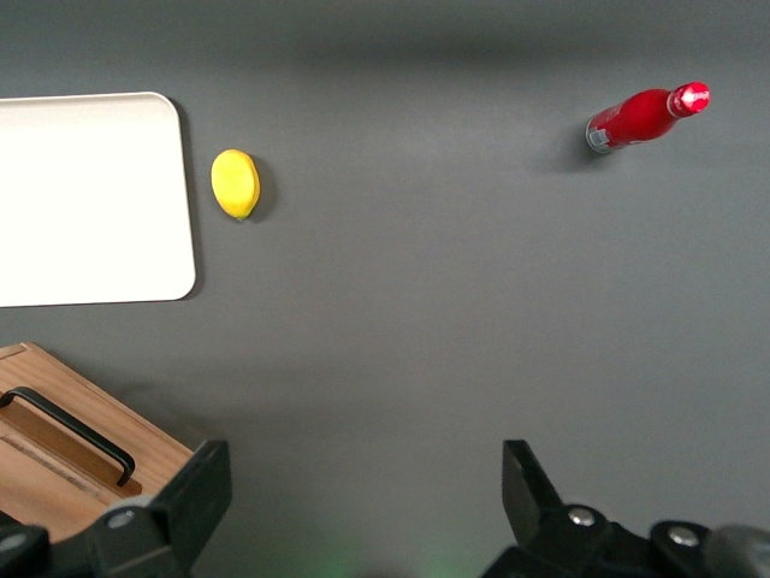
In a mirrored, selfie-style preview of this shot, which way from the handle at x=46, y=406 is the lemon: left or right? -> left
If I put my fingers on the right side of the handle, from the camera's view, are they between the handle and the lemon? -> yes
